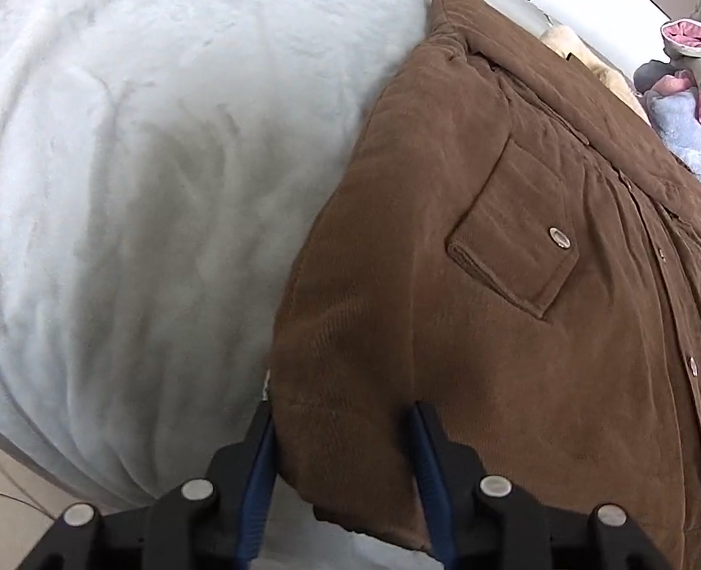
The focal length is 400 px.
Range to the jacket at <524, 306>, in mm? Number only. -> 165
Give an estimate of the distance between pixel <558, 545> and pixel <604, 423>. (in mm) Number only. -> 119
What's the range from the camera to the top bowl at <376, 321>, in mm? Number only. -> Top bowl not found.
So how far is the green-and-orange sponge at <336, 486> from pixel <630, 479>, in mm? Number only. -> Not in frame.
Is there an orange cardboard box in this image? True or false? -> False.
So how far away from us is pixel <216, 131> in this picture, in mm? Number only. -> 173
